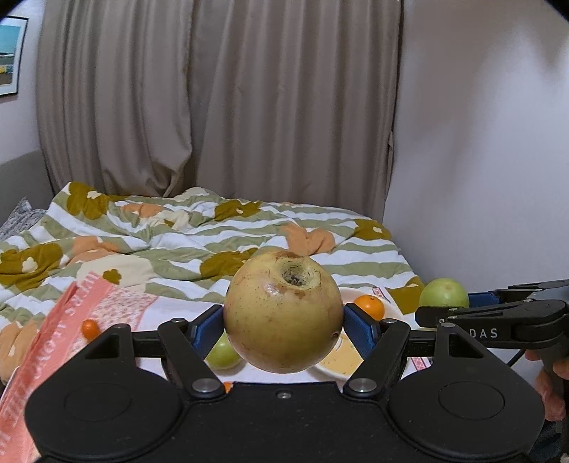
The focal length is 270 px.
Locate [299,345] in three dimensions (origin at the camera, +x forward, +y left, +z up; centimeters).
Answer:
(11.7, -0.7, -4.4)

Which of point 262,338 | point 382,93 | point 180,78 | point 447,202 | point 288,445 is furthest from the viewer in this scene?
point 382,93

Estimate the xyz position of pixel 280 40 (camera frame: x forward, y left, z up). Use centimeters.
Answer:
(106.7, 2.4, 107.6)

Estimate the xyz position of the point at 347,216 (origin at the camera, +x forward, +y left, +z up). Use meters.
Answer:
(1.312, -0.316, 0.161)

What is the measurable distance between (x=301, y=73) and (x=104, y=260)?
124.0cm

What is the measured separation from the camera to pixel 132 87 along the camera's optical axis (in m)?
1.026

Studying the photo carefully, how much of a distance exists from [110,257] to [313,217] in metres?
0.925

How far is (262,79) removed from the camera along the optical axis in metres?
1.180

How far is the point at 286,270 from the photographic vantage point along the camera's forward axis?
0.131m

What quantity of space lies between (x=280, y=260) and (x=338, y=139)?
1438 millimetres

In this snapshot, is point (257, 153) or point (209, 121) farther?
point (257, 153)

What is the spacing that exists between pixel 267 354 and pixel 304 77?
1.427 meters

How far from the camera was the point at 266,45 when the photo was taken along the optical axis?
1064 millimetres

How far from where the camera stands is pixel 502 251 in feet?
2.081

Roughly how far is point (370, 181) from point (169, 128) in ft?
3.831

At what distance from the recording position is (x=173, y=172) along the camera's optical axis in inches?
50.09

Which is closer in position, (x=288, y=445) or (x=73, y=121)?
(x=288, y=445)

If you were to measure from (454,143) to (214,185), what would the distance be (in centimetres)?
124.6

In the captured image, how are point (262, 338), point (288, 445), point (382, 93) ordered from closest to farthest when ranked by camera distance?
point (288, 445), point (262, 338), point (382, 93)

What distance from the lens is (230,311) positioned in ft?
0.415

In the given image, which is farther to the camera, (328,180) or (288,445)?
(328,180)

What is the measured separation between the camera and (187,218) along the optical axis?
44.11 inches

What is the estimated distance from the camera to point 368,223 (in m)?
1.261
